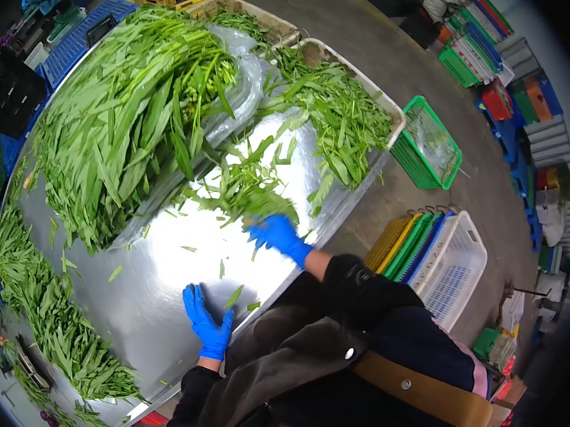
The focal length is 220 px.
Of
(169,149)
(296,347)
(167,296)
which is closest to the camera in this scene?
(296,347)

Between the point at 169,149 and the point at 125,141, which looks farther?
the point at 169,149

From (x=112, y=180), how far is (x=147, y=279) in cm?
30.3

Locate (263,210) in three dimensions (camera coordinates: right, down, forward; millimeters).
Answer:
(-45, -6, 450)

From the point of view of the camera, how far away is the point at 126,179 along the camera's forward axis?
300 mm

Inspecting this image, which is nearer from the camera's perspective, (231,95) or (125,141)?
(125,141)

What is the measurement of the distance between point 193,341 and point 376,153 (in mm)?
719

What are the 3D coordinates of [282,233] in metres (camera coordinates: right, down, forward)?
(-0.006, 0.041, 0.447)

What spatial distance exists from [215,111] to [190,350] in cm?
60.1

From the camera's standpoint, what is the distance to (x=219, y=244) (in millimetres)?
496

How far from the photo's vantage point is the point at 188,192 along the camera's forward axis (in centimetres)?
48.4

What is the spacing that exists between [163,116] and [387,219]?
57.37 inches

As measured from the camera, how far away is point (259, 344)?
1.190 ft

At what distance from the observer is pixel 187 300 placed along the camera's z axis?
0.444 meters

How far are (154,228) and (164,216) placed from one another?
0.137 ft

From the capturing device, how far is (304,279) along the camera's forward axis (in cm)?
46.0

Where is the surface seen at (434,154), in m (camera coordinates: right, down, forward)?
(1.024, -0.399, 1.201)

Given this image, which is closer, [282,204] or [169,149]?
[169,149]

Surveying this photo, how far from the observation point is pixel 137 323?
0.453m

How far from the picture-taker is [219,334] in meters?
0.422

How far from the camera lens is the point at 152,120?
0.284 metres

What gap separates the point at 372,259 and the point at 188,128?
1.210 meters

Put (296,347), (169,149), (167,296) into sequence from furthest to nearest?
(167,296) → (169,149) → (296,347)
